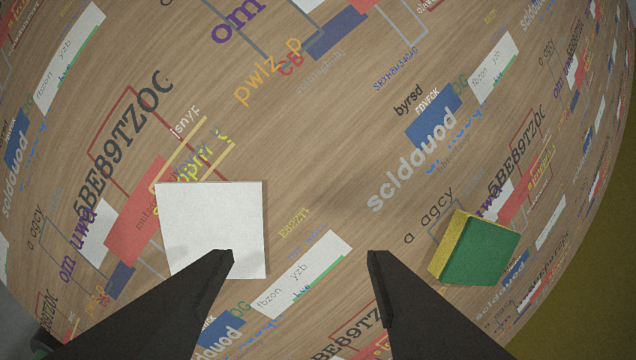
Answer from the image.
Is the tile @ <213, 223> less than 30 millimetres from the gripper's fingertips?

nope

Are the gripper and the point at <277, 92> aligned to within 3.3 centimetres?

nope

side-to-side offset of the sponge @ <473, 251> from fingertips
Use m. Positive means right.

0.136

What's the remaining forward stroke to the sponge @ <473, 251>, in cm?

7.3

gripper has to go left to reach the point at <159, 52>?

yep

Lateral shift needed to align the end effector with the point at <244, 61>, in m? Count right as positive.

-0.037

